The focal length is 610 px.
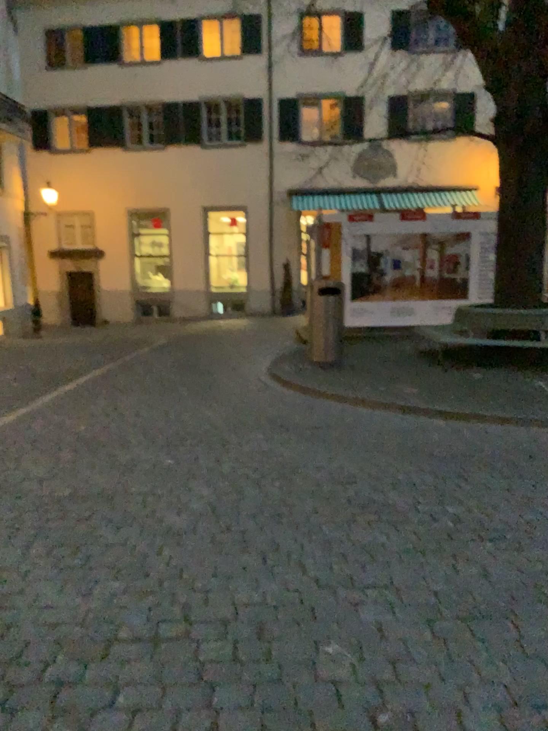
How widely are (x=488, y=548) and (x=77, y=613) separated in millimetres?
1977

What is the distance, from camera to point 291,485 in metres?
4.03

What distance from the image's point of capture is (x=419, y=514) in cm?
352

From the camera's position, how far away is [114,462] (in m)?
4.52

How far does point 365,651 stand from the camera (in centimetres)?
226

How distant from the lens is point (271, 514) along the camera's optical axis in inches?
140

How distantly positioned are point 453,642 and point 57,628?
1.55 meters

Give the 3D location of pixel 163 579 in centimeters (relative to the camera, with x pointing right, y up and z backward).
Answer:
(-51, -102, -281)

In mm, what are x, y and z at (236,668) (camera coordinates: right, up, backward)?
(-128, -1104, -2174)

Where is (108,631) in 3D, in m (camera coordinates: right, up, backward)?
(-0.65, -1.08, -2.42)

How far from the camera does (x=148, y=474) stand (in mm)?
4277

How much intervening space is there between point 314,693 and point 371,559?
3.31 feet

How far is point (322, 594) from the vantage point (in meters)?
2.66

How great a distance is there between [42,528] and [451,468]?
8.79 ft

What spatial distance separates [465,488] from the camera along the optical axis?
154 inches

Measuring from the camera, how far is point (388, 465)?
4.38m
